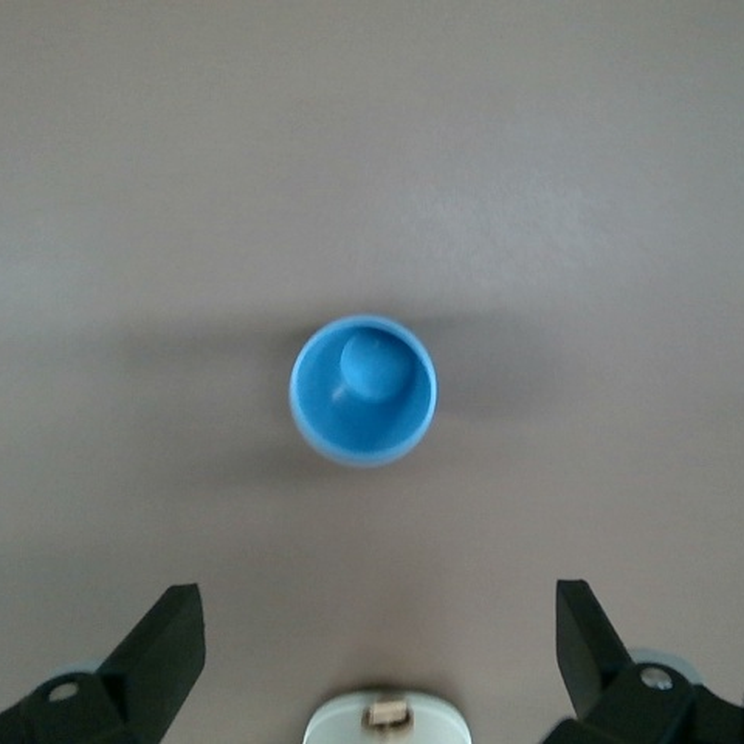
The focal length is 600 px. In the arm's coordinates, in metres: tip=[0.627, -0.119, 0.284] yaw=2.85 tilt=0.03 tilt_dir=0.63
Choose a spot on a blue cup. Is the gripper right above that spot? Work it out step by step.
Blue cup: pixel (361, 391)
Going straight down, the gripper lands at: (404, 424)
Offset right in the picture ≈ -0.034 m
Offset up in the picture ≈ 0.009 m
Picture right, in the arm's axes = (cos(yaw), sin(yaw)) = (cos(2.85), sin(2.85)) = (-0.958, 0.287)
Picture up, in the arm's axes = (-sin(yaw), cos(yaw)) = (-0.287, -0.958)
Move = offset right * picture right + offset up * picture up = -0.034 * (-0.958, 0.287) + 0.009 * (-0.287, -0.958) = (0.030, -0.018) m
New position = tip + move = (0.627, -0.119) + (0.030, -0.018) = (0.657, -0.137) m
Distance to move = sqrt(0.030^2 + (-0.018)^2) = 0.035 m
Lined up (within 0.02 m)? 0.035 >= 0.02, so no
